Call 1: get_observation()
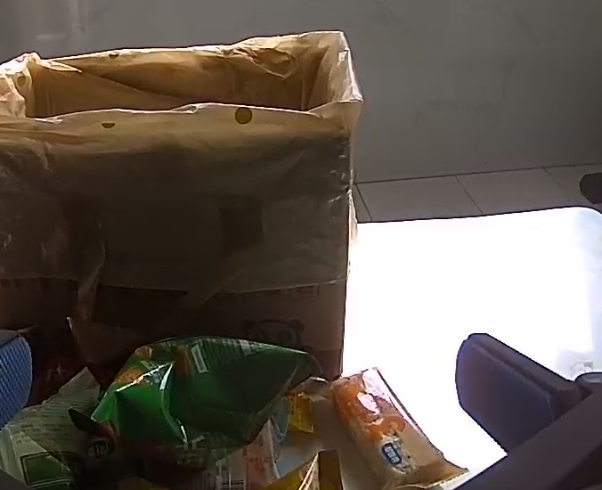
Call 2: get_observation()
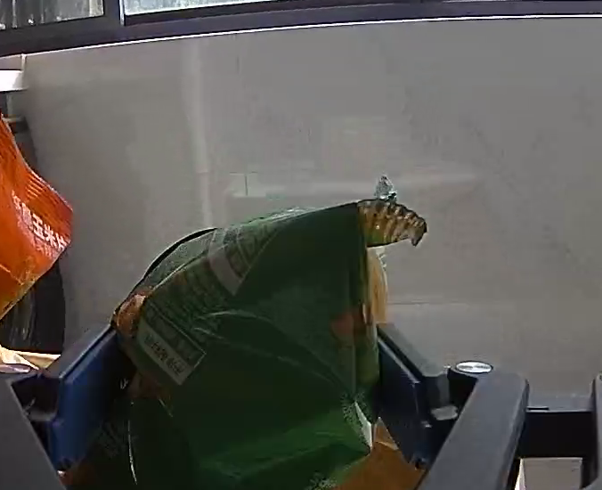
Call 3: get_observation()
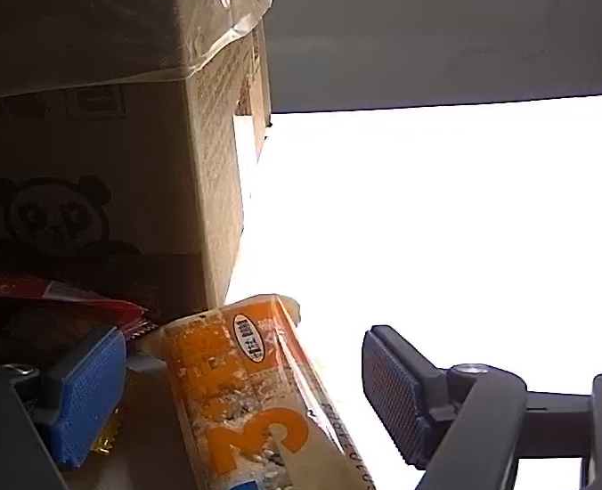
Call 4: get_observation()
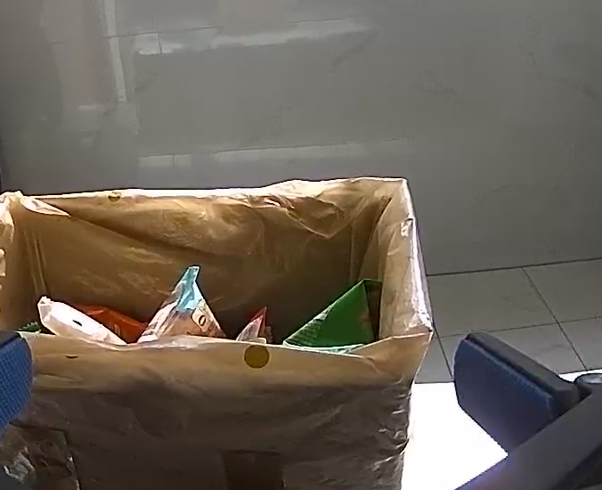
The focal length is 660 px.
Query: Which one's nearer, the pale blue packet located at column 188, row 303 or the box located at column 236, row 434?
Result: It looks like the box is nearer.
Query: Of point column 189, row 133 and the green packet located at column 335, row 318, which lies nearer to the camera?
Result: The green packet located at column 335, row 318, I think.
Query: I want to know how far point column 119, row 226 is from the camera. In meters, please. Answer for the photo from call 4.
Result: It's about 0.479m away.
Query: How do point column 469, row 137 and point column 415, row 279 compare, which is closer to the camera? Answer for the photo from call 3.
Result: Point column 415, row 279 is the nearer one.
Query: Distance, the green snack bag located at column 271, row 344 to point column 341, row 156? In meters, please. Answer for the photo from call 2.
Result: Estimated: 1.297m.
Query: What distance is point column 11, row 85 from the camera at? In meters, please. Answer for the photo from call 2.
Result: It's roughly 1.350m from the lens.
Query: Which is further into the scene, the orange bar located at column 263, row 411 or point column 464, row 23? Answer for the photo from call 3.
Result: Point column 464, row 23 is deeper.
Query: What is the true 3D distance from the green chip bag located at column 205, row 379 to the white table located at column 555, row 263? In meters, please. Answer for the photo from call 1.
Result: approx 0.438m
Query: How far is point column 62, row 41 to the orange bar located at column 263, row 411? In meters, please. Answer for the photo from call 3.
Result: Estimated: 0.122m.
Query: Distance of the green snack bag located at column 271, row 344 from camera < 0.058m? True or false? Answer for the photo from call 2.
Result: false
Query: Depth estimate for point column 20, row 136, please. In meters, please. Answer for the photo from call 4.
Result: 1.544m or so.
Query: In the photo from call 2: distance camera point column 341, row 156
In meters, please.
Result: 1.390m from the camera.
